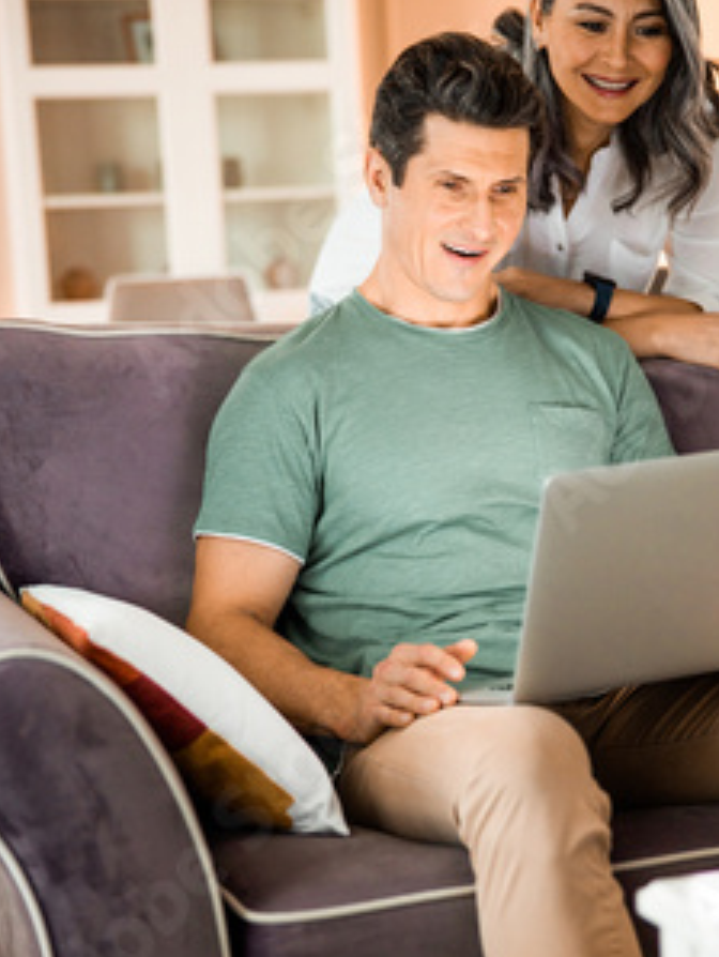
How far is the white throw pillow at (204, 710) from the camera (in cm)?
157.1
